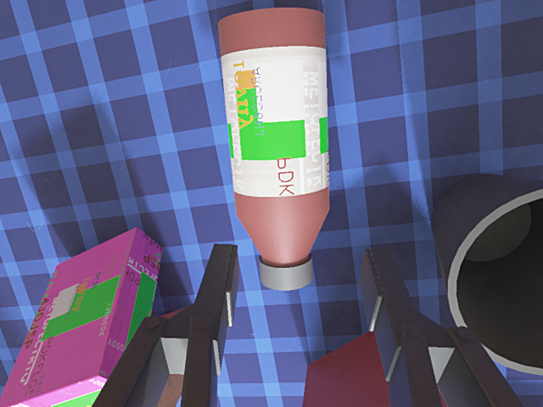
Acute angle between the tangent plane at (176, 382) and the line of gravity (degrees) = 0
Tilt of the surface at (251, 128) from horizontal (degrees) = 19
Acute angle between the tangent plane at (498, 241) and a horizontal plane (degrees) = 0
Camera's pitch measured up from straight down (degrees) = 19
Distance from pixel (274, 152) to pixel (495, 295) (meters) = 0.13
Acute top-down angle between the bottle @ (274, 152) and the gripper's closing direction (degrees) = 85
